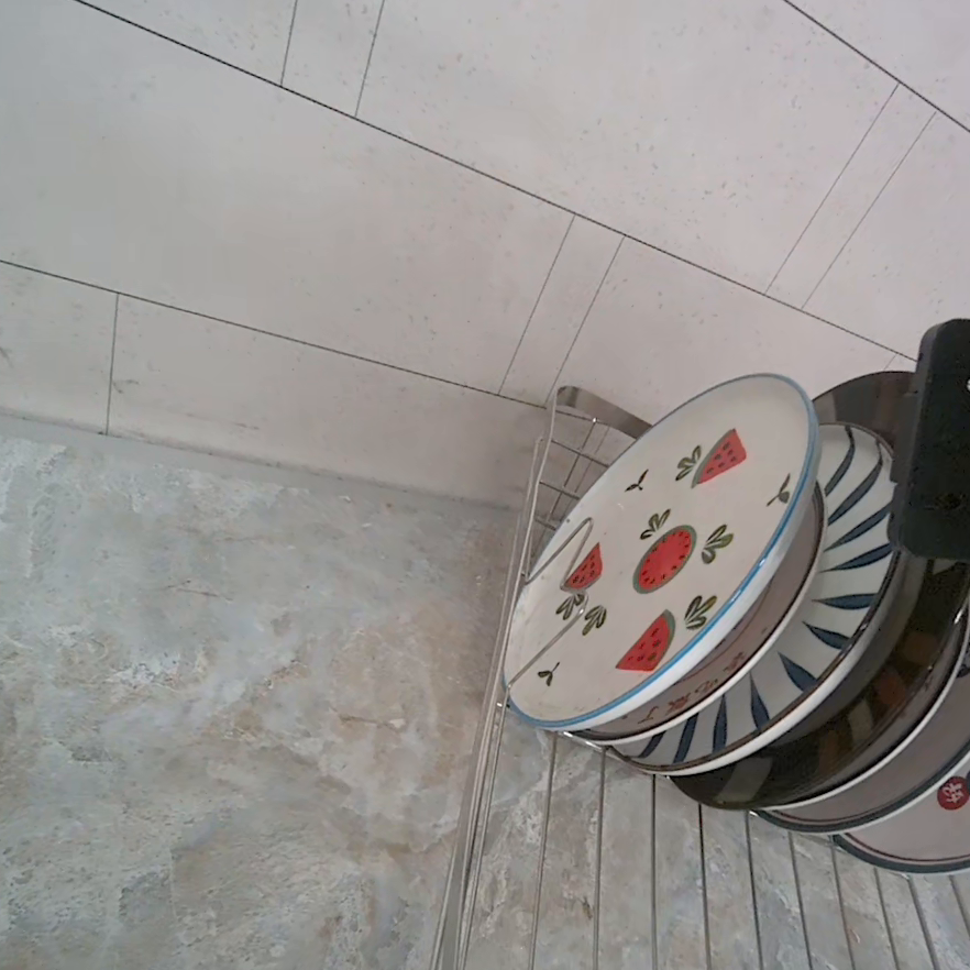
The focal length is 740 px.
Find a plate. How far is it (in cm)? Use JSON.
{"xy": [663, 557], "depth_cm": 38.2}
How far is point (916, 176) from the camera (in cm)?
49.0
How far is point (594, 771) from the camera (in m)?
0.421
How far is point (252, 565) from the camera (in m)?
0.413
